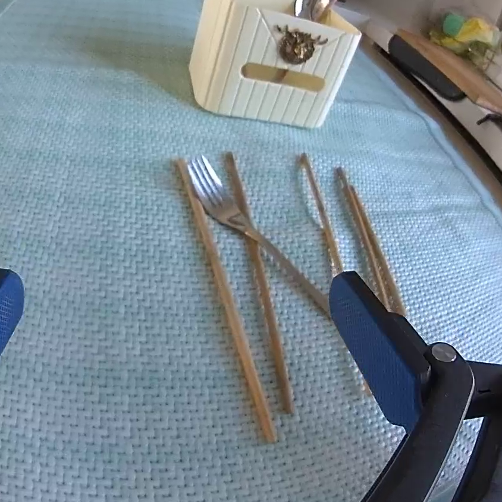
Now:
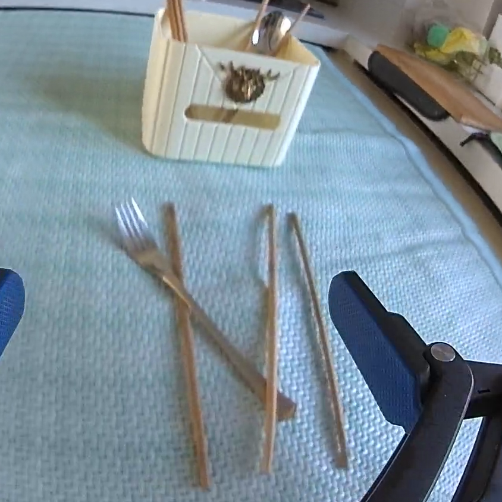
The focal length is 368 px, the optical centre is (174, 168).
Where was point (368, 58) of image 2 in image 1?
[388, 41]
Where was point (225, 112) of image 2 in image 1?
[276, 71]
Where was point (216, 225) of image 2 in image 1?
[272, 173]
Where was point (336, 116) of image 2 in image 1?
[363, 90]
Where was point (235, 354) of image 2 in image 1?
[308, 285]
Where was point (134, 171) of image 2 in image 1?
[190, 123]
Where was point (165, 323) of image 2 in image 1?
[238, 258]
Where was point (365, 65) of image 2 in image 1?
[385, 47]
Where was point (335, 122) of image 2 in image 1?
[362, 95]
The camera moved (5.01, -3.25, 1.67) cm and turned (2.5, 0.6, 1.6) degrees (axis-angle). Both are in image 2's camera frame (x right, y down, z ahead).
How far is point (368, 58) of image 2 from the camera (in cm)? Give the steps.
Same point in image 1: (388, 41)
Lens distortion: too large to triangulate
Depth by eye ≈ 73.0 cm
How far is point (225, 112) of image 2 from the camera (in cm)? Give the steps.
Same point in image 1: (276, 71)
Lens distortion: too large to triangulate
Depth by eye ≈ 34.4 cm
